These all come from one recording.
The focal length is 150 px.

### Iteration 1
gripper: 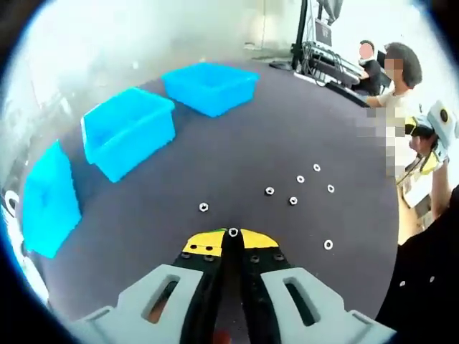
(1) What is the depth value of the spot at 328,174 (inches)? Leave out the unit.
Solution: 6.6

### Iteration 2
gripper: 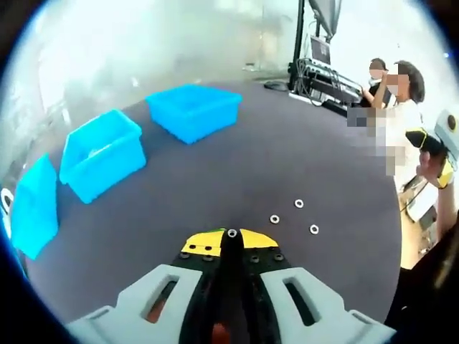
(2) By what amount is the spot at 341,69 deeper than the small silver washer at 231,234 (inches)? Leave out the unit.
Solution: 32.9

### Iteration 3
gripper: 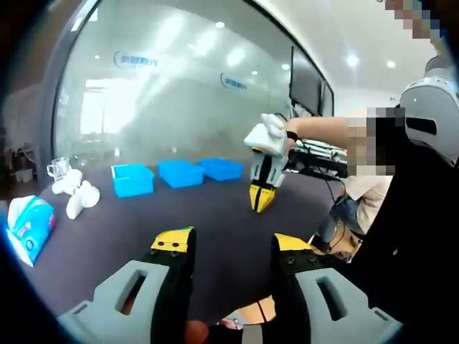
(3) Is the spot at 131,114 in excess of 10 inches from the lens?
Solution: Yes.
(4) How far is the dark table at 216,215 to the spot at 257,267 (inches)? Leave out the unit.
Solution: 6.2
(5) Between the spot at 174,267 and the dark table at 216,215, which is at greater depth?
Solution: dark table at 216,215
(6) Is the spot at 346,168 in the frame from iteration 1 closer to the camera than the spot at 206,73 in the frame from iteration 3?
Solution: Yes.
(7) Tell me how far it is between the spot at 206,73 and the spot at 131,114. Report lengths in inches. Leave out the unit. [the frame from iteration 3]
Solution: 19.1

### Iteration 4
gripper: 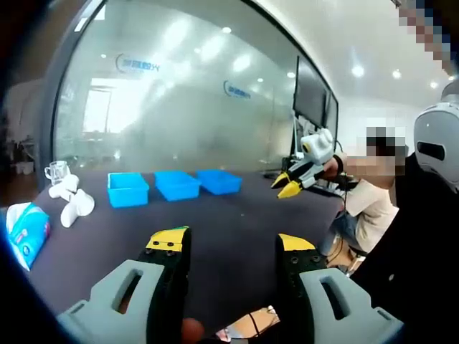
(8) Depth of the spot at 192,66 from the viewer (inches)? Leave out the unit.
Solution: 27.1
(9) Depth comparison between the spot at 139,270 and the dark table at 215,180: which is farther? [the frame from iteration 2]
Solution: dark table at 215,180
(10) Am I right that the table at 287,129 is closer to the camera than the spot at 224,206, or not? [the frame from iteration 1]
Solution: No.
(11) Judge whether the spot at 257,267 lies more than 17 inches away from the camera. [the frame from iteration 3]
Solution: No.
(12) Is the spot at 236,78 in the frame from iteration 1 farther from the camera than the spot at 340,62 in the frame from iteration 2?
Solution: No.
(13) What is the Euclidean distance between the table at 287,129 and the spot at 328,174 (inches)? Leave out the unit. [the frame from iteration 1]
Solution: 3.7
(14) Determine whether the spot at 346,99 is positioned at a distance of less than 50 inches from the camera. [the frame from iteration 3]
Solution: No.
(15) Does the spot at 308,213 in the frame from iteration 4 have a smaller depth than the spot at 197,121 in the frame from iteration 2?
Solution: No.
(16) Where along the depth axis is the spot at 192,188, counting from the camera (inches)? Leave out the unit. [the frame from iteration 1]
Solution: 5.8
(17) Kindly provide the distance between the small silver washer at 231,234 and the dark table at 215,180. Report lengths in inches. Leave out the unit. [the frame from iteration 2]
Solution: 2.5
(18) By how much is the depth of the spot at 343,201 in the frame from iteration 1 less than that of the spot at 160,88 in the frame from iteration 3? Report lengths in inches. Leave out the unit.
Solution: 18.9
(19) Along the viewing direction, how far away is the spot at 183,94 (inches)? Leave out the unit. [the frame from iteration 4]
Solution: 27.8
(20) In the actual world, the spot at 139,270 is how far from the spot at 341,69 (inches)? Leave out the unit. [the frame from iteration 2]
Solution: 67.8
